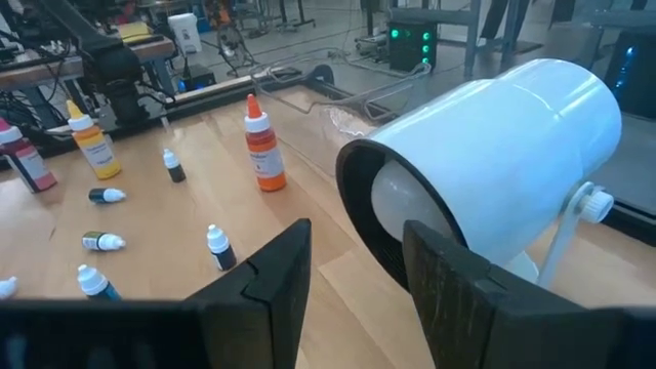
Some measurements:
Please report the distance between the lens and the point at [94, 57].
A) 57.0 cm
B) 100.6 cm
C) 313.2 cm
D) 177.5 cm
=> A
Please report the distance between the lens and the point at [28, 352].
A) 3.4 cm
B) 1.8 cm
=> A
Please report the distance between the lens and the point at [637, 89].
A) 54.8 cm
B) 27.3 cm
C) 110.1 cm
D) 221.0 cm
=> D
Please report the distance between the lens and the point at [642, 293].
A) 24.0 cm
B) 5.2 cm
C) 11.2 cm
D) 2.4 cm
=> A
Please report the distance between the lens and the point at [212, 205].
A) 27.0 cm
B) 40.4 cm
C) 18.1 cm
=> B
